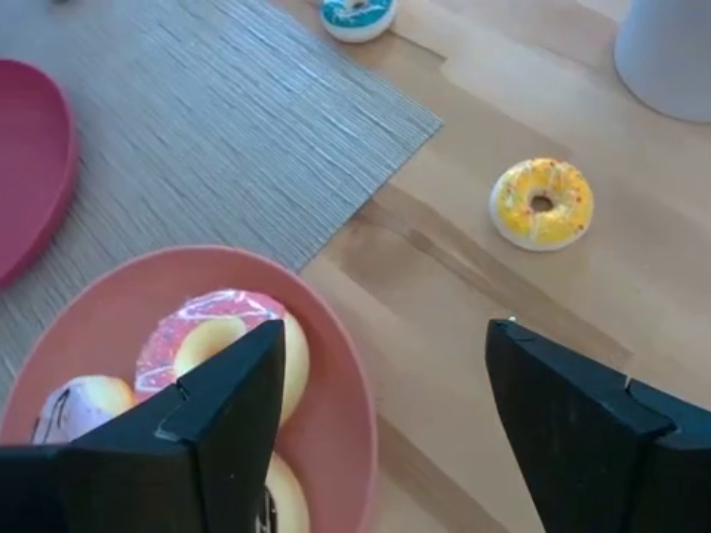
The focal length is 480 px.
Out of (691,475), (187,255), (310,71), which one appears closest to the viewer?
(691,475)

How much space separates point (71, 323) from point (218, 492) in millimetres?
238

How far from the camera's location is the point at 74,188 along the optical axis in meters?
0.32

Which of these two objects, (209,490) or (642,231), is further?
(642,231)

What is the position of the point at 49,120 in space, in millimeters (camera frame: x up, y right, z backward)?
(103, -216, -336)

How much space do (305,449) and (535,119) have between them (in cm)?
21.8

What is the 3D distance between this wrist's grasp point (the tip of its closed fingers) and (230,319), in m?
0.14

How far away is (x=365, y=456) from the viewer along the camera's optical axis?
21.0 cm

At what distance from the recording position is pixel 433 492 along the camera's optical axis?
225mm

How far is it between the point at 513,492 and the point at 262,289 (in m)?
0.15

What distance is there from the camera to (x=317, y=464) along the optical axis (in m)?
0.23

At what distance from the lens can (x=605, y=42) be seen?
0.28 metres

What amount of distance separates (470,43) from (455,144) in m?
0.07

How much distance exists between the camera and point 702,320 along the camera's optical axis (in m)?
0.23

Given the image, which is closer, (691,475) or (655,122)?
(691,475)

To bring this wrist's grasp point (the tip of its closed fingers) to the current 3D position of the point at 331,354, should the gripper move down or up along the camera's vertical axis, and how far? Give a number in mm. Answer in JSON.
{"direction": "down", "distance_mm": 23}

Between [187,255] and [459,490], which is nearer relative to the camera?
[459,490]

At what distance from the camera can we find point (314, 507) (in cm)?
22.2

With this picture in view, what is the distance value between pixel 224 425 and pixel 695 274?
0.811 feet

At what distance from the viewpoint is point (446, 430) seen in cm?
23.2

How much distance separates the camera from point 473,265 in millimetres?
255

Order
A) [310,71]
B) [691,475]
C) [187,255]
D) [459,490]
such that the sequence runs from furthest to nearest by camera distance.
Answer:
[310,71] → [187,255] → [459,490] → [691,475]

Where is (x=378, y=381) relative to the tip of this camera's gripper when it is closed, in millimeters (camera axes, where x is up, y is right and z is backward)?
(-40, 2, -136)

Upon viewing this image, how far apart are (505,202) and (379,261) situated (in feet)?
0.24

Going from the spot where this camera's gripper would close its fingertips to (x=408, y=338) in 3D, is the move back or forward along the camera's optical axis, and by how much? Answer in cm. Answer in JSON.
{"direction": "forward", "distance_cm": 14.0}

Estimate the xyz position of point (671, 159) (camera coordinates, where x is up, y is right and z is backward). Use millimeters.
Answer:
(56, 166, -252)

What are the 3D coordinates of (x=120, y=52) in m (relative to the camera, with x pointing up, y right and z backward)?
(0.160, -0.176, -0.357)
